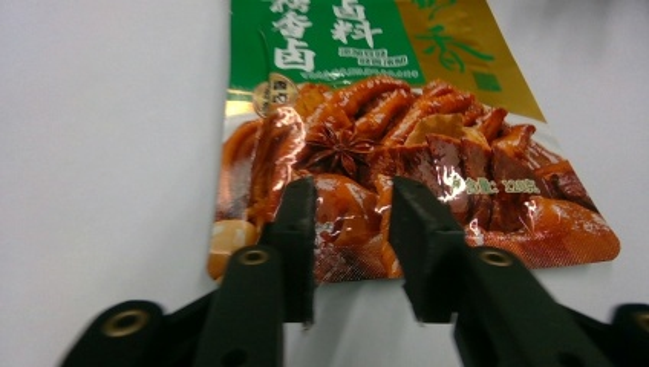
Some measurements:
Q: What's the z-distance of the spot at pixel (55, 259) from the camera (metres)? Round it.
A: 0.14 m or so.
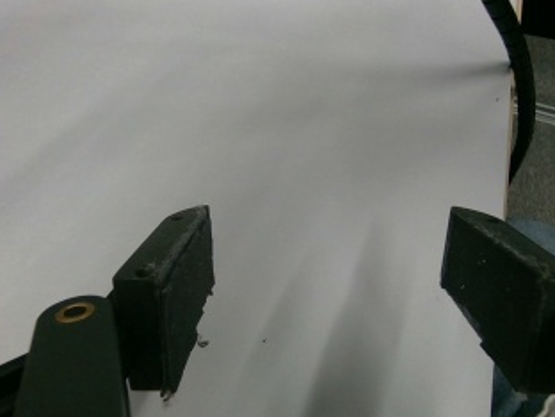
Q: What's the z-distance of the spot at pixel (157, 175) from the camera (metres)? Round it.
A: 0.18 m or so.
